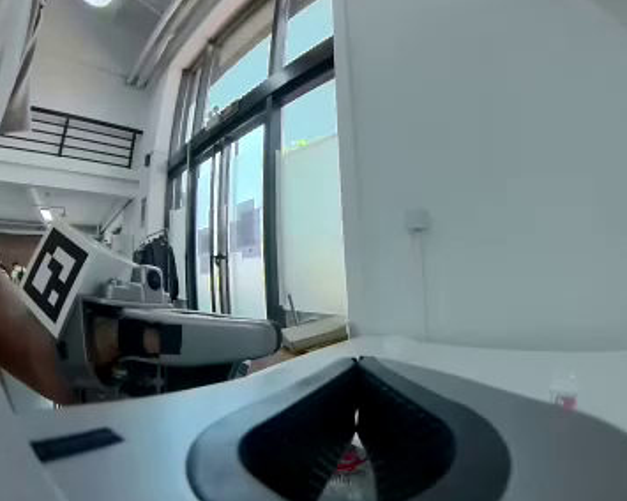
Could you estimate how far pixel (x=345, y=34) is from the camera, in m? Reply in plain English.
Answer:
Somewhere near 1.3 m.
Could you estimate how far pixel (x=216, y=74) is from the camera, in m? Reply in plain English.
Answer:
Somewhere near 3.3 m.
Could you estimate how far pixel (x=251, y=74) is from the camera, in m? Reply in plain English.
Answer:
Somewhere near 2.5 m.
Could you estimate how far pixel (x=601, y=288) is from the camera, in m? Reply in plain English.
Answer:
Somewhere near 0.5 m.
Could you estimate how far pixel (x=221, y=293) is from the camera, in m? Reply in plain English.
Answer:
Somewhere near 2.6 m.
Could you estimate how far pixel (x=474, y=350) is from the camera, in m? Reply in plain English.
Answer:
Somewhere near 0.8 m.
